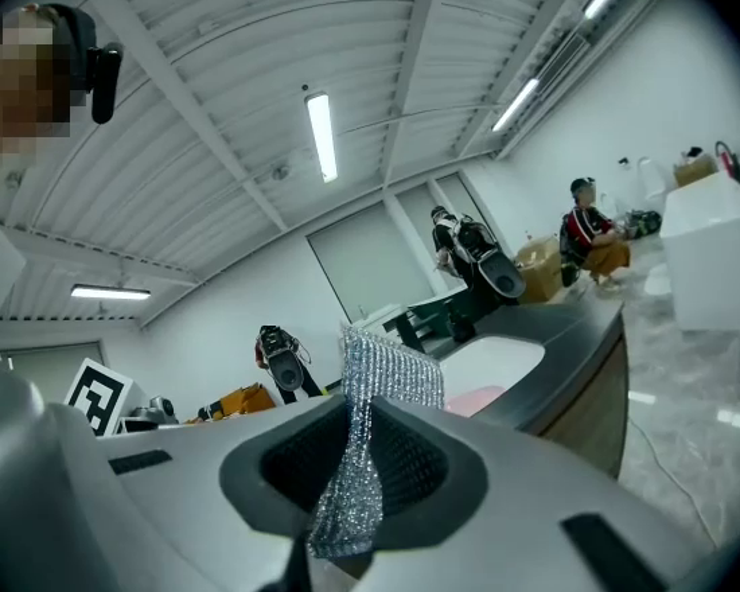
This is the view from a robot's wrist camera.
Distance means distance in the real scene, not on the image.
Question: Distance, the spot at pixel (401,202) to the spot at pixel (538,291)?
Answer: I'd say 2.65 metres.

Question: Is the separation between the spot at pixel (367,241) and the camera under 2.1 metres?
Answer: no

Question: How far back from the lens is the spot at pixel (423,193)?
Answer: About 3.64 metres.

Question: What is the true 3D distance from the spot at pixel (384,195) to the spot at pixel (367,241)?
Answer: Somewhere around 0.91 metres.

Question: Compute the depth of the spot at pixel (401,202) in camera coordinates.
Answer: Looks like 3.57 metres.

